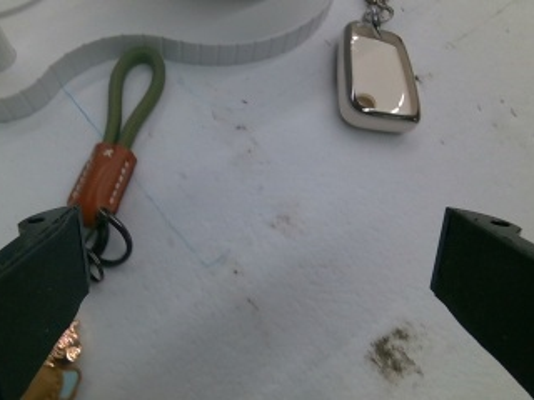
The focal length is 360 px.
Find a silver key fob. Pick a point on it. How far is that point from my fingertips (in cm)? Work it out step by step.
Where the fingertips would meet: at (256, 220), depth: about 11.2 cm
Silver key fob: at (379, 102), depth: about 18.5 cm
Forward = object depth - fingertip depth = 18.5 - 11.2 = 7.3 cm
Right of the fingertips: about 7.0 cm
Down from the fingertips: about -5.7 cm
Total distance = sqrt(forward^2 + right^2 + down^2) = sqrt(7.3^2 + 7.0^2 + (-5.7)^2) = 11.6 cm
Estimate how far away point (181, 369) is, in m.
0.142
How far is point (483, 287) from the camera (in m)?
0.081
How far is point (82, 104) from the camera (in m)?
0.187
